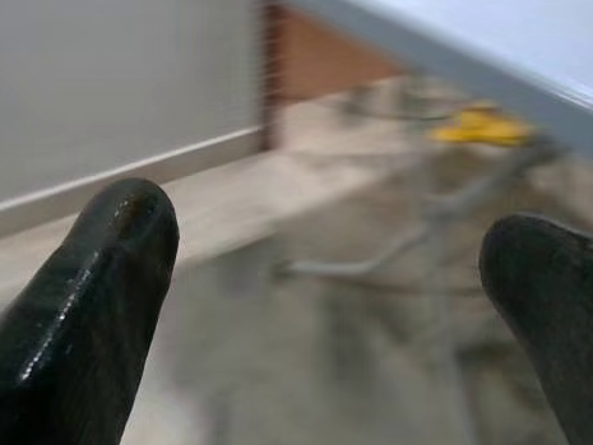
Estimate depth: point column 235, row 384.
980 millimeters
whats closer to the camera point column 121, row 190 or point column 106, row 426
point column 106, row 426
Guess how far point column 550, row 65 is from the lens.
427 millimeters
Which is farther away in this picture, point column 441, row 221 or point column 566, row 302?
point column 441, row 221
How far back from the lens is point column 128, row 375?
81 millimeters
